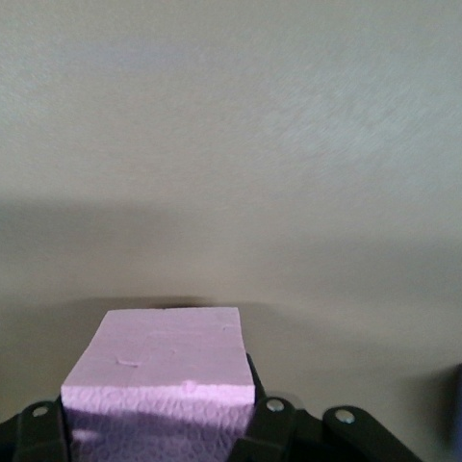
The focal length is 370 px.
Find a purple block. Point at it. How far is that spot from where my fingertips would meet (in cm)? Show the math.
Where the fingertips would meet: pixel (169, 368), depth ≈ 16.4 cm
Purple block: pixel (158, 389), depth ≈ 10.6 cm
Ahead = object depth − fingertip depth = 10.6 − 16.4 = -5.8 cm
Right of the fingertips ≈ 0.1 cm
Down from the fingertips ≈ -1.5 cm
Straight-line distance = √(ahead² + right² + down²) = √((-5.8)² + 0.1² + (-1.5)²) = 6.0 cm
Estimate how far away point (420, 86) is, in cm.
18.1
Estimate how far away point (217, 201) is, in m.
0.191
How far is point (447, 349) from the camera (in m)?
0.203
